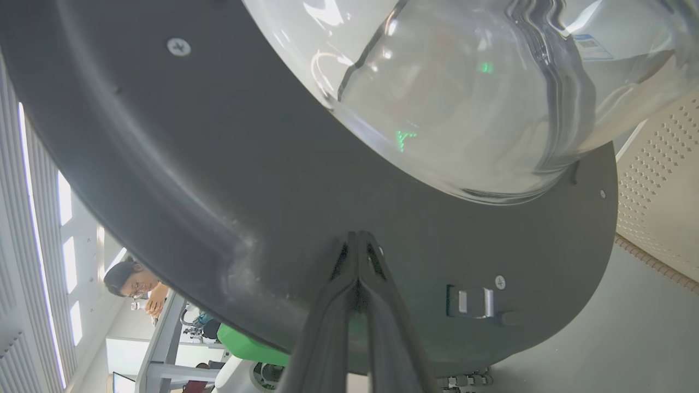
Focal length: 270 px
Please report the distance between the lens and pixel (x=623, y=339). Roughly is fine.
35 cm
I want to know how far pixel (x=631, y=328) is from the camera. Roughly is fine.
34 cm
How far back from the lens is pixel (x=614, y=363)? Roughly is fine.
35 cm
